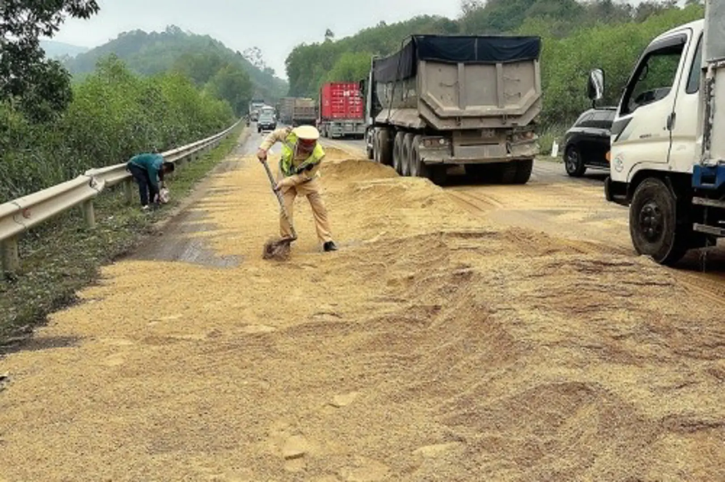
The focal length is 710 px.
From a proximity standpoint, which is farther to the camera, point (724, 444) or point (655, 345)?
point (655, 345)

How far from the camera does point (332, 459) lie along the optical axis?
9.91 ft

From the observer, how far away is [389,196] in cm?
1127

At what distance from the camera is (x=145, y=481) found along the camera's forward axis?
286 centimetres

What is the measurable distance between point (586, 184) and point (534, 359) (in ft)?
37.4

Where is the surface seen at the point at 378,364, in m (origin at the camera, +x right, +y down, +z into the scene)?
(0.09, 0.72, 4.09)

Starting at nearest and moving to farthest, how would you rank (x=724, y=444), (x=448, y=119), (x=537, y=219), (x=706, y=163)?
(x=724, y=444) < (x=706, y=163) < (x=537, y=219) < (x=448, y=119)

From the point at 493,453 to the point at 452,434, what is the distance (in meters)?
0.26

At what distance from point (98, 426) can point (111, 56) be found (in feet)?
72.5

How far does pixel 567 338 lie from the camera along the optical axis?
393 centimetres

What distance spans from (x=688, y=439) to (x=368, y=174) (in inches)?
537

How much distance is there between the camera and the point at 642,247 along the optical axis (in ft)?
23.5

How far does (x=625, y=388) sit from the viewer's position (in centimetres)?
328

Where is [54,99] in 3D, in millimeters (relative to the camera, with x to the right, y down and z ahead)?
(-5425, -2494, 12500)

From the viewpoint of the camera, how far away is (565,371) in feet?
11.5

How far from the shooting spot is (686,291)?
5.13 m

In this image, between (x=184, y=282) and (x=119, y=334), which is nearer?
(x=119, y=334)

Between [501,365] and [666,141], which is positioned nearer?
[501,365]

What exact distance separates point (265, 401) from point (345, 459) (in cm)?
74

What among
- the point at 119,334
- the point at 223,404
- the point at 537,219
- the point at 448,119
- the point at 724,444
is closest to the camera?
the point at 724,444

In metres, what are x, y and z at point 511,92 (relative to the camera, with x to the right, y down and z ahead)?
(2.99, -3.00, 14.26)

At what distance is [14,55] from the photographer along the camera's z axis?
40.0 ft

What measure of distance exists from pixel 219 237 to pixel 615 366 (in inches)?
240
